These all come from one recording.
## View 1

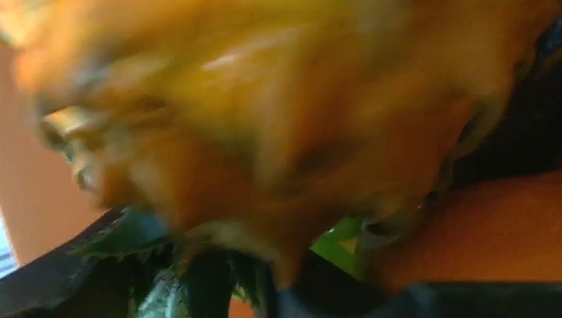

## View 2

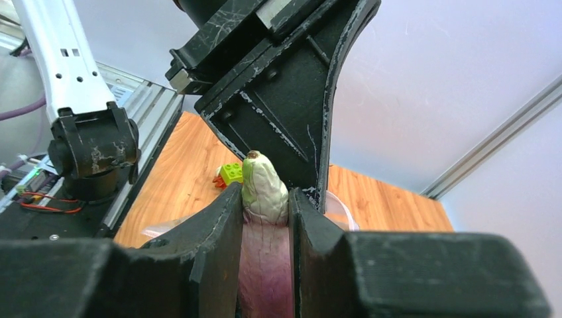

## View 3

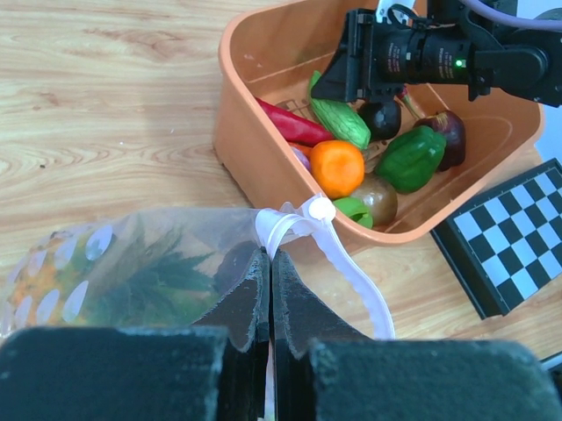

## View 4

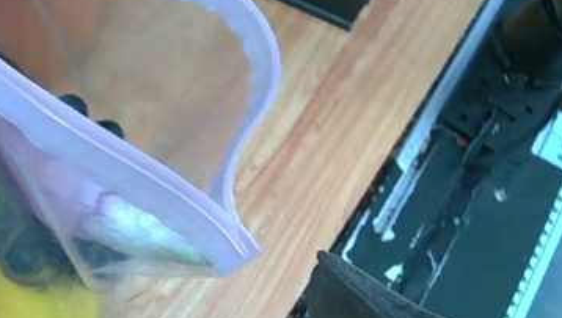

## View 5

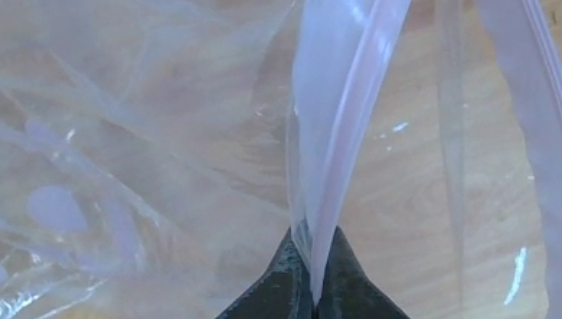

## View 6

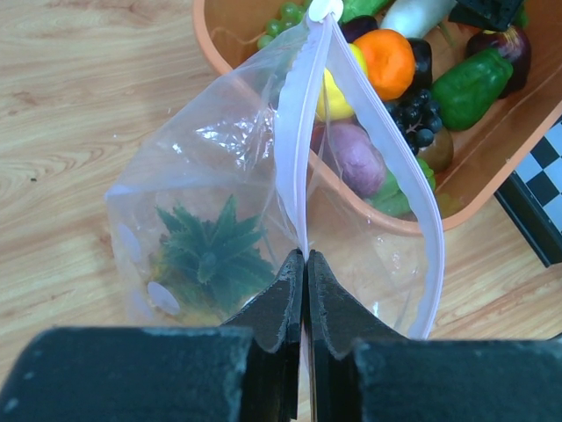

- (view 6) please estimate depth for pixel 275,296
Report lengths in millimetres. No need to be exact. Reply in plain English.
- Pixel 275,296 is at a depth of 98 millimetres.
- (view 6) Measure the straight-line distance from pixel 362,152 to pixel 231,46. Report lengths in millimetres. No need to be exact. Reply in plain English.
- The real-world distance between pixel 362,152 and pixel 231,46 is approximately 168 millimetres.
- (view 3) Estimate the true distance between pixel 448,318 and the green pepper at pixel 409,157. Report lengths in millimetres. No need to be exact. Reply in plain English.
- Going straight from pixel 448,318 to the green pepper at pixel 409,157 covers 224 millimetres.
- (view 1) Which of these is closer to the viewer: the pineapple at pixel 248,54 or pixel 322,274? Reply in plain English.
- The nearer to the camera, of the pineapple at pixel 248,54 and pixel 322,274, is the pineapple at pixel 248,54.
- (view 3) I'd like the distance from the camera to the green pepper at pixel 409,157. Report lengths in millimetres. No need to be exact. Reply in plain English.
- The estimated depth of the green pepper at pixel 409,157 from the camera is 490 millimetres.
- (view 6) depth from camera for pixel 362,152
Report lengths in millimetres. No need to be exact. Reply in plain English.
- The depth of pixel 362,152 is 321 millimetres.
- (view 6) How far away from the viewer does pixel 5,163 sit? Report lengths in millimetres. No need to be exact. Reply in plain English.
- The distance from the camera to pixel 5,163 is 401 millimetres.
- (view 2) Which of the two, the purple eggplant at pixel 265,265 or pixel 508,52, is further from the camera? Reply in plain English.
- Of the purple eggplant at pixel 265,265 and pixel 508,52, the one sitting further away is pixel 508,52.
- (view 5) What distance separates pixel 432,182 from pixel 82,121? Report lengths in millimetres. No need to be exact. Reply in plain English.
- The 3D distance between pixel 432,182 and pixel 82,121 comes to 190 millimetres.
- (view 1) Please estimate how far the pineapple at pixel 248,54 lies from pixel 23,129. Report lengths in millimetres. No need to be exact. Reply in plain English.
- Pixel 23,129 lies at a distance from the pineapple at pixel 248,54 of about 91 millimetres.
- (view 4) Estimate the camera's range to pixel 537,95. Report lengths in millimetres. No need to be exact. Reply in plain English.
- Relative to the camera, pixel 537,95 sits at a depth of 575 millimetres.
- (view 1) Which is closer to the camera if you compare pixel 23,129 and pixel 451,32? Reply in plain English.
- When pixel 23,129 and pixel 451,32 are compared by distance to the camera, the closer is pixel 451,32.
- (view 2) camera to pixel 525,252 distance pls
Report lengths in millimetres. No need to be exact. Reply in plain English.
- The estimated depth of pixel 525,252 from the camera is 561 millimetres.
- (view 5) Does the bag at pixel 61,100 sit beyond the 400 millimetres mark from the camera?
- no
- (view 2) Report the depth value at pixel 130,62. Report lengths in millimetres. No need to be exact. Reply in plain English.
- Pixel 130,62 has a depth from the camera of 610 millimetres.
